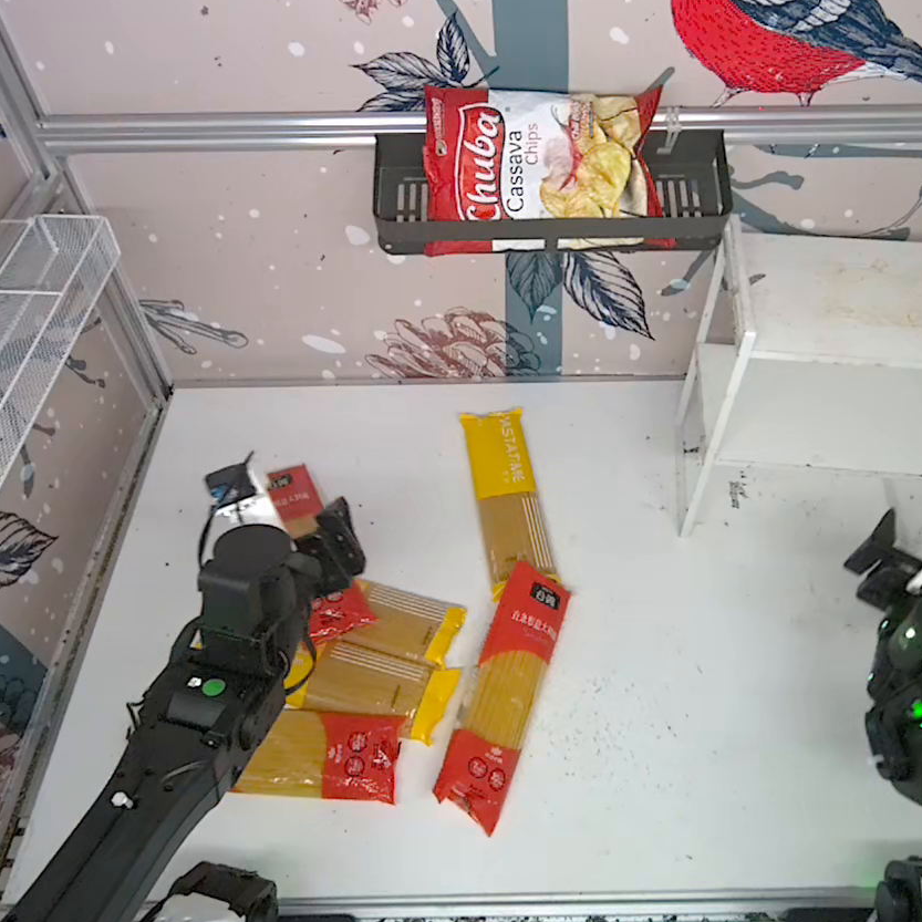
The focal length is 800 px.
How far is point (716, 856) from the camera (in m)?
0.807
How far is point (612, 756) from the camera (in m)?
0.870
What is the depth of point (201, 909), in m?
0.629
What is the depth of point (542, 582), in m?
0.960
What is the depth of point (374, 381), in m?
1.278
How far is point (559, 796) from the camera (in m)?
0.846
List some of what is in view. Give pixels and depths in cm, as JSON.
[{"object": "red cassava chips bag", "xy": [518, 166], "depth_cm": 88.7}]
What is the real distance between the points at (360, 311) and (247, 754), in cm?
74.4
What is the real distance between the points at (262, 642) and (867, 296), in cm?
69.3
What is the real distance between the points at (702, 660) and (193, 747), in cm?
59.5
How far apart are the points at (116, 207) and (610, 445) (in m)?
0.735
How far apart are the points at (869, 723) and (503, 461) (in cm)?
56.5
